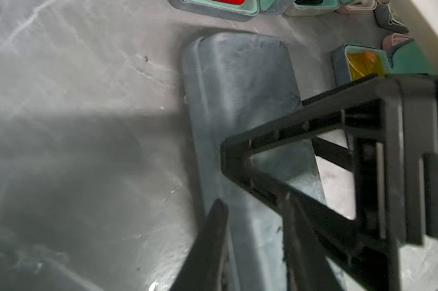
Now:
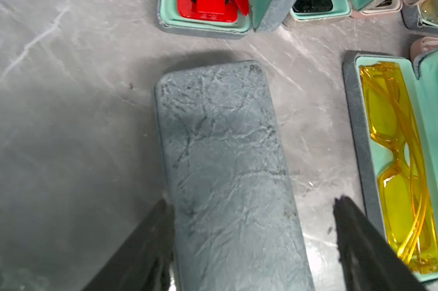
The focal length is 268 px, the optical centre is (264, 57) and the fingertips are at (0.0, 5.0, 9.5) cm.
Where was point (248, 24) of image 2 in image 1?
[256, 7]
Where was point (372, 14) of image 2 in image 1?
[353, 10]
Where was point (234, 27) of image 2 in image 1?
[243, 9]
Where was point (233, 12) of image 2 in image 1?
out of view
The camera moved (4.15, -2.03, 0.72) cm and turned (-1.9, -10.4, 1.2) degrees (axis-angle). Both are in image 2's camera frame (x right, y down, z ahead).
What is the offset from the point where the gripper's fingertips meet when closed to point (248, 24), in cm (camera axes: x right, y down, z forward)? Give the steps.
Same point in image 1: (256, 7)
Lens distortion: small
Without the rotation = (256, 7) rotated by (1.9, 10.4, -1.2) degrees = (304, -3)
Disparity in x = 304 − 248 = 56 px
Pixels from centre = 304 − 264 = 40 px
Depth = (focal length × move right − pixels from centre × move ahead) / disparity = (268 × 4.15 − 40 × 0.72) / 56 = (1112.2 − 28.8) / 56 = 1083.4 / 56 = 19.3 cm
Right of the camera ≈ -1.1 cm
Down from the camera ≈ -2.2 cm
From the fingertips = (right, down, depth) − fingertips = (-1.1, -2.2, 19.3) − (0.0, 5.0, 9.5) = (-1.1, -7.2, 9.8) cm
Would the fingertips close on that exact spot? no
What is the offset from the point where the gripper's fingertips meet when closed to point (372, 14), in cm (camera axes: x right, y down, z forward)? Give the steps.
Same point in image 1: (353, 10)
Lens distortion: small
Without the rotation = (353, 10) rotated by (1.9, 10.4, -1.2) degrees = (411, -6)
Disparity in x = 411 − 372 = 39 px
Pixels from centre = 411 − 264 = 147 px
Depth = (focal length × move right − pixels from centre × move ahead) / disparity = (268 × 4.15 − 147 × 0.72) / 39 = (1112.2 − 105.84) / 39 = 1006.36 / 39 = 25.8 cm
Right of the camera ≈ 10.5 cm
Down from the camera ≈ -3.8 cm
From the fingertips = (right, down, depth) − fingertips = (10.5, -3.8, 25.8) − (0.0, 5.0, 9.5) = (10.5, -8.8, 16.3) cm
Would the fingertips close on that exact spot? no
